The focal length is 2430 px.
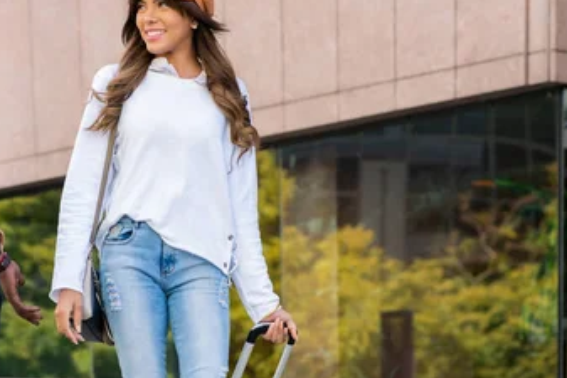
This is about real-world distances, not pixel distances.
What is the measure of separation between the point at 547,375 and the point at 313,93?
2449 mm

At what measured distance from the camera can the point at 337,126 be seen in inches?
640

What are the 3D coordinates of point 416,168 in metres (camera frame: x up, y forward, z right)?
(0.13, 16.04, 0.87)

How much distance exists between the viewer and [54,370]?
67.0ft

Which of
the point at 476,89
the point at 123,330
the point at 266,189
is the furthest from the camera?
the point at 266,189

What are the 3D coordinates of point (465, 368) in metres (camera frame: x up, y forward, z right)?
(-1.19, 16.09, 1.20)

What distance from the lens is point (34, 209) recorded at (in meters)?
20.1

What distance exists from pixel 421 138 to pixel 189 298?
8848 millimetres

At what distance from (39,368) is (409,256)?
17.0 feet

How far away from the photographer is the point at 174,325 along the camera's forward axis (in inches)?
281

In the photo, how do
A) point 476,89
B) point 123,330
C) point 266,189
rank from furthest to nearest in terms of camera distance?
1. point 266,189
2. point 476,89
3. point 123,330

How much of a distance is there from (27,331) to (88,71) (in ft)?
9.83

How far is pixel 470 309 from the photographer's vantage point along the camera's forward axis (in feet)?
52.6

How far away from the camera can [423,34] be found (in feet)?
49.4

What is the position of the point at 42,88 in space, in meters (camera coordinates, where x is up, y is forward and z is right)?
(0.80, 19.20, -1.90)

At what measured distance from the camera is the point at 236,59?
16859mm

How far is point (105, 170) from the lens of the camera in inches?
283

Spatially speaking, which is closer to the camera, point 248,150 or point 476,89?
point 248,150

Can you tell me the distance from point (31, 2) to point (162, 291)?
1241 centimetres

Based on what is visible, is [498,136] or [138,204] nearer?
[138,204]

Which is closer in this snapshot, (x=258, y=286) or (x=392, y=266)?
(x=258, y=286)

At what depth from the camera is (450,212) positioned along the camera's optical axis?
16.0 meters

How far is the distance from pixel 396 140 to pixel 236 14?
162 cm
